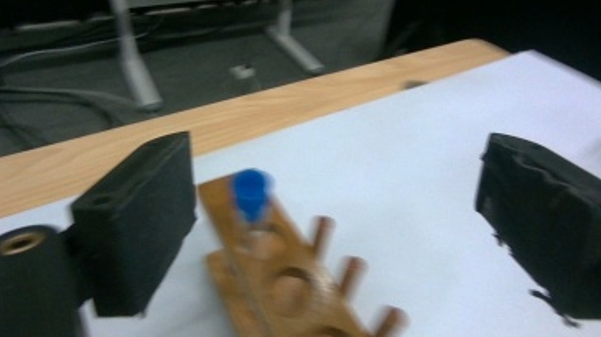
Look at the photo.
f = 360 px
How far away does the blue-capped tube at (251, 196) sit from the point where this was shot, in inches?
5.8 inches.
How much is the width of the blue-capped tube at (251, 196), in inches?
0.5 inches.
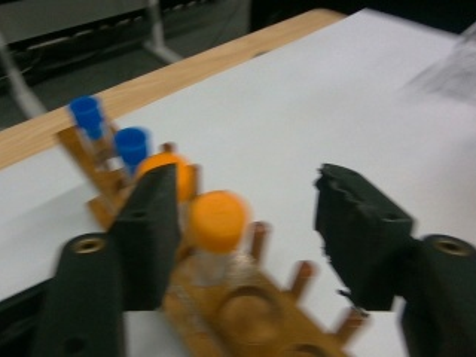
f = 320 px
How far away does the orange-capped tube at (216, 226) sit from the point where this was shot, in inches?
4.4 inches.
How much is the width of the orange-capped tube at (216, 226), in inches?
0.6 inches.
